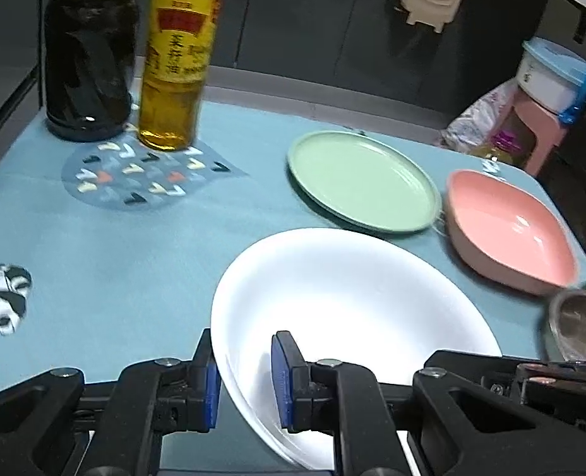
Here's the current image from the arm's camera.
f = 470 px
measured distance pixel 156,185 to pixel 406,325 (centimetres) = 25
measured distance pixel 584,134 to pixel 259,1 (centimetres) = 104
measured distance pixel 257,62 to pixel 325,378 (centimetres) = 157
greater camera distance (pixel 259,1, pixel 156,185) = pixel 259,1
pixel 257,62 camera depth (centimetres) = 154
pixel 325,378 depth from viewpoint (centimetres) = 11
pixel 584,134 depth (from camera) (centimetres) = 97
